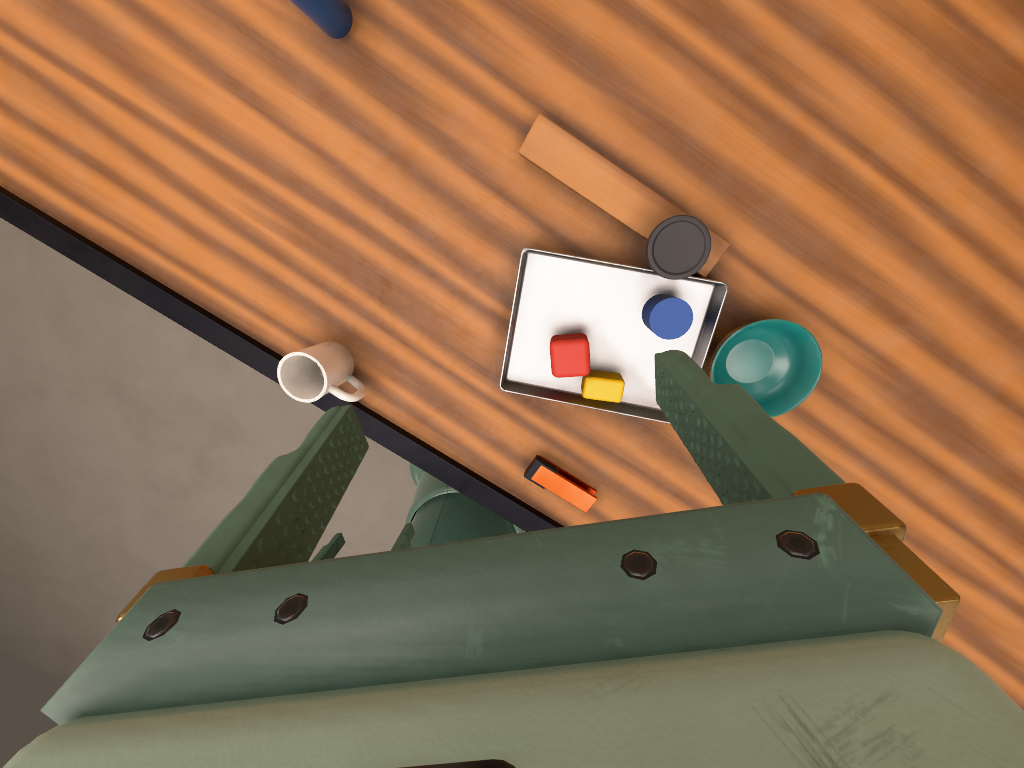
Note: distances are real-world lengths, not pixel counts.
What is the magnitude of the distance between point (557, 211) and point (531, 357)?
18.3 centimetres

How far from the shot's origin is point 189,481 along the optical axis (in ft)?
5.782

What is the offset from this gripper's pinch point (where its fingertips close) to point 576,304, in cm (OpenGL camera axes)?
(8.5, 10.8, -36.7)

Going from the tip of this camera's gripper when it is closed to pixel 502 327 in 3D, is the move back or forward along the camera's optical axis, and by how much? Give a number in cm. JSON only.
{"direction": "forward", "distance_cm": 39.1}

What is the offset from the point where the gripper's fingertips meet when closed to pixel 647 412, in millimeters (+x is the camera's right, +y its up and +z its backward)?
(181, -31, -385)

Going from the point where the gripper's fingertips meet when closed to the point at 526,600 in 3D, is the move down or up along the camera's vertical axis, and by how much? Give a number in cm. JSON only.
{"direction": "down", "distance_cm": 2.2}

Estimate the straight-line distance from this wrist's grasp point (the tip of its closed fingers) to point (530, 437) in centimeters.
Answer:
44.2

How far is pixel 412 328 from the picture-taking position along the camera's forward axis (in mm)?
558

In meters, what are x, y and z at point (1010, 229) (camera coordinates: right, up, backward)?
(0.546, 0.169, -0.448)

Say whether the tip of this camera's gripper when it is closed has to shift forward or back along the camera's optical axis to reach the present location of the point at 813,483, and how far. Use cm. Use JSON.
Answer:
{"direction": "back", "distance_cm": 7.4}

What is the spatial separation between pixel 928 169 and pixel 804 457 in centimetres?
58.0

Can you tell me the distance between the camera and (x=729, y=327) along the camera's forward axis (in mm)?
512

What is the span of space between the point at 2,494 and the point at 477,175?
9.315 feet

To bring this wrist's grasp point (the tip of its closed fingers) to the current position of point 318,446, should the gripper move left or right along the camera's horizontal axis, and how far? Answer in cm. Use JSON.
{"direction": "left", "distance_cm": 5.8}

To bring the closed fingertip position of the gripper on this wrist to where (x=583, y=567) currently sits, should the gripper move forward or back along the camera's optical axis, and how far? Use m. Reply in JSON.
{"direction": "back", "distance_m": 0.096}

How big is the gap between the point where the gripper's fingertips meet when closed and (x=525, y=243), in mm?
400

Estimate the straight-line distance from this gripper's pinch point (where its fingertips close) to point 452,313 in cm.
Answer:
41.3

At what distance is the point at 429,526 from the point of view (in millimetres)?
908

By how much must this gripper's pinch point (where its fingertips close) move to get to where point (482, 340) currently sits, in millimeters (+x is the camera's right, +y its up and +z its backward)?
(-37, 66, -400)

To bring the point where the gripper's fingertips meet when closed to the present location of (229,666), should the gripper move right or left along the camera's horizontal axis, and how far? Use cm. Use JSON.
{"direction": "left", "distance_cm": 3.4}
